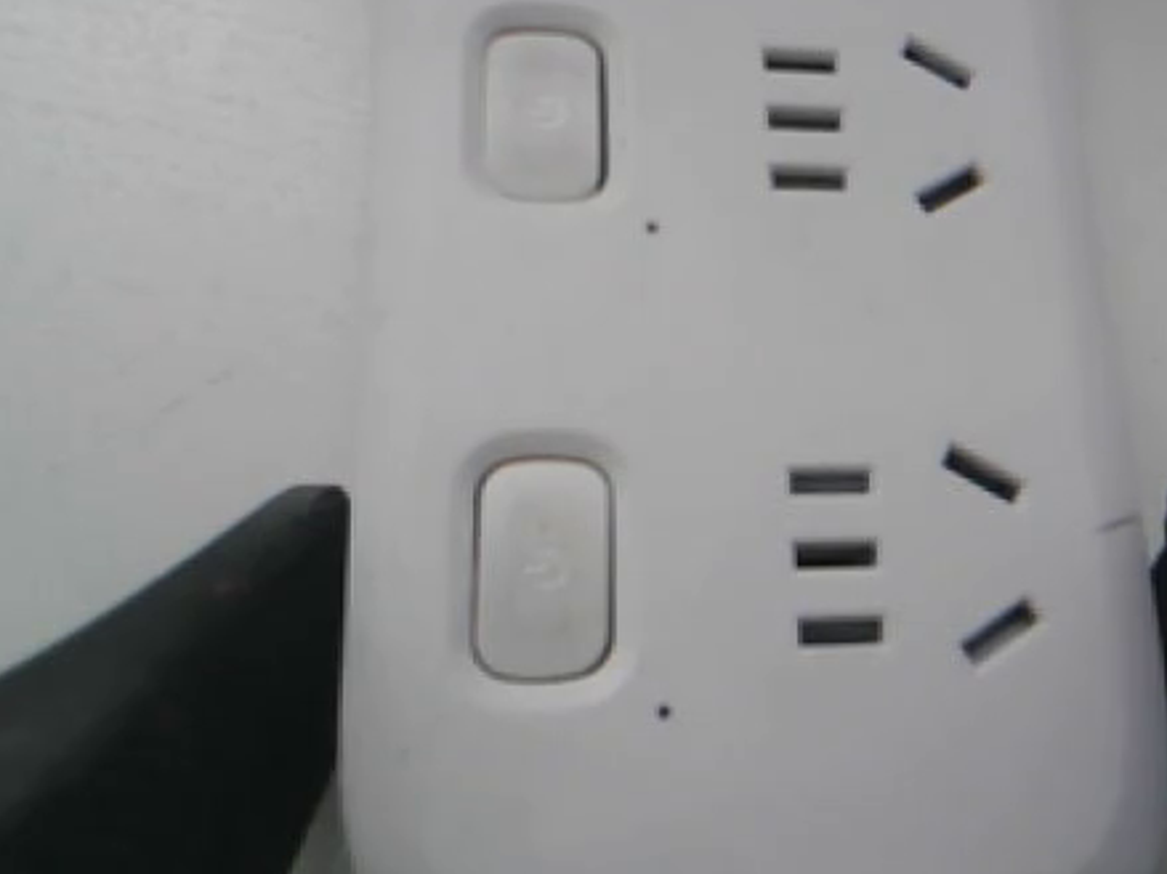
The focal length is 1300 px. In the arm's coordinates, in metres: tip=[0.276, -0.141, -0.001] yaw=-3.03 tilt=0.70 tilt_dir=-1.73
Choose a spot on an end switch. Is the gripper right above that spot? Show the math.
End switch: at (543, 564)
Going straight down, the gripper lands at: (768, 634)
Error right in the image ≈ -0.022 m
Error up in the image ≈ 0.004 m
Image right, in the arm's axes = (cos(yaw), sin(yaw)) = (cos(-3.03), sin(-3.03)) = (-0.994, -0.111)
Image up, in the arm's axes = (-sin(yaw), cos(yaw)) = (0.111, -0.994)
Move = error right * image right + error up * image up = -0.022 * (-0.994, -0.111) + 0.004 * (0.111, -0.994) = (0.022, -0.002) m
Goal = tip + move = (0.276, -0.141) + (0.022, -0.002) = (0.298, -0.143) m
Length of the move = sqrt(0.022^2 + (-0.002)^2) = 0.022 m
Lined up (within 0.02 m)? 0.022 >= 0.02, so no
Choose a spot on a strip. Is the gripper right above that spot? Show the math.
Strip: at (756, 320)
Going straight down, the gripper lands at: (768, 634)
Error right in the image ≈ -0.004 m
Error up in the image ≈ 0.027 m
Image right, in the arm's axes = (cos(yaw), sin(yaw)) = (cos(-3.03), sin(-3.03)) = (-0.994, -0.111)
Image up, in the arm's axes = (-sin(yaw), cos(yaw)) = (0.111, -0.994)
Move = error right * image right + error up * image up = -0.004 * (-0.994, -0.111) + 0.027 * (0.111, -0.994) = (0.007, -0.026) m
Goal = tip + move = (0.276, -0.141) + (0.007, -0.026) = (0.283, -0.167) m
Length of the move = sqrt(0.007^2 + (-0.026)^2) = 0.027 m
Lined up (within 0.02 m)? 0.027 >= 0.02, so no
